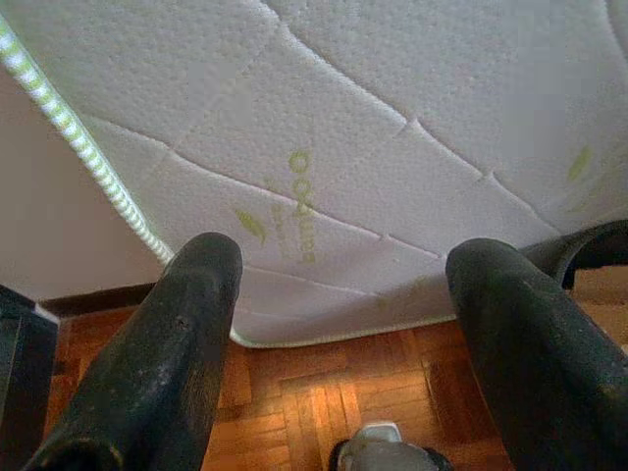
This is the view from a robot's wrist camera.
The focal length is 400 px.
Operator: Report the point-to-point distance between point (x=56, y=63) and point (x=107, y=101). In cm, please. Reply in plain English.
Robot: About 2.6cm.
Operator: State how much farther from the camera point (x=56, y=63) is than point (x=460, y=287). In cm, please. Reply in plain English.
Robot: It's 7.8cm deeper.
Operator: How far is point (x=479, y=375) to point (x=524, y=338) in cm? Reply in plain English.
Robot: Somewhere around 2.3cm.
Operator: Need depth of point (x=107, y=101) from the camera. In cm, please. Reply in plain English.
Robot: 19.5cm or so.
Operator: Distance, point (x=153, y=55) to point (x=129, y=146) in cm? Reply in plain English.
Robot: roughly 6.4cm
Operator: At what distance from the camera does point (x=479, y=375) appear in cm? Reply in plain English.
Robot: Maybe 8.6cm.
